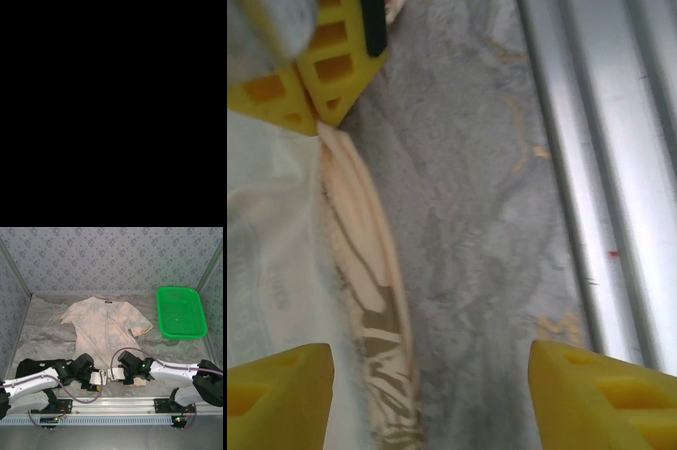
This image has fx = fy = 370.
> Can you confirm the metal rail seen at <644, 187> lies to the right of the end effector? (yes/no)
yes
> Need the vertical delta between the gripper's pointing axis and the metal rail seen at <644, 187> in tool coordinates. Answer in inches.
up: 0.9
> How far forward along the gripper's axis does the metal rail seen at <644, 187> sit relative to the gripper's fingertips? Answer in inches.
2.7
